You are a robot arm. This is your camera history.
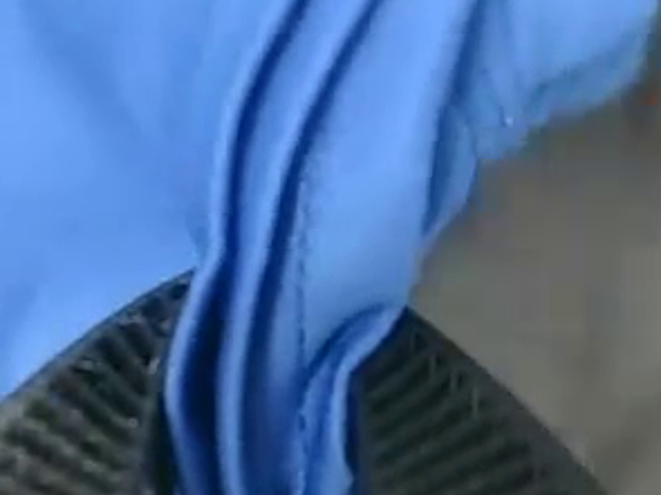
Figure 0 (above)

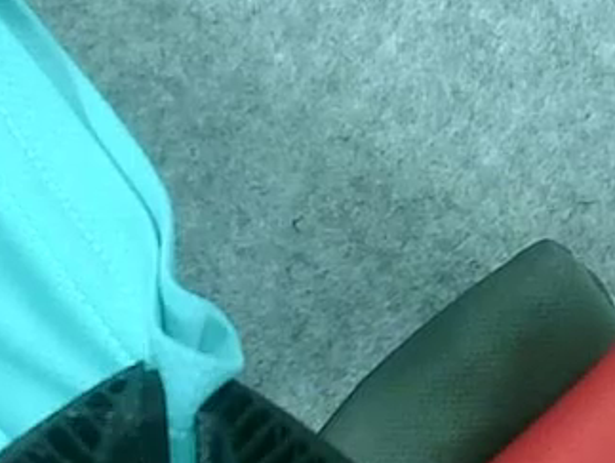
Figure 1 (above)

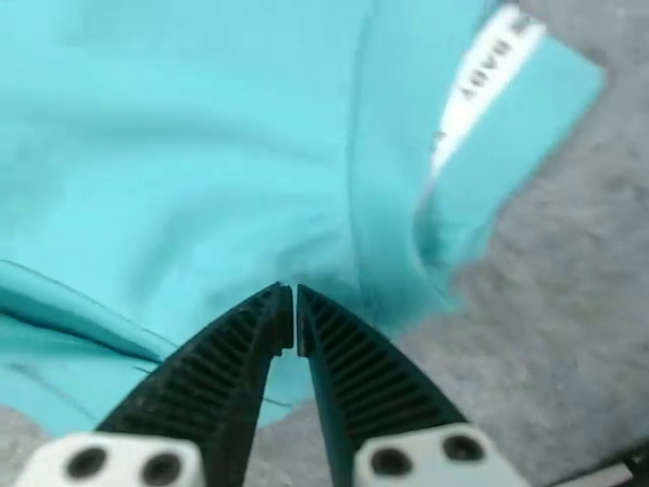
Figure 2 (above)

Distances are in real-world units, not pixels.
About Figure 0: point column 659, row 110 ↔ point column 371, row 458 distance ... 14.7 centimeters.
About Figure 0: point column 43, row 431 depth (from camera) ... 10.2 centimeters.
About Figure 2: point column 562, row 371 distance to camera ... 16.5 centimeters.
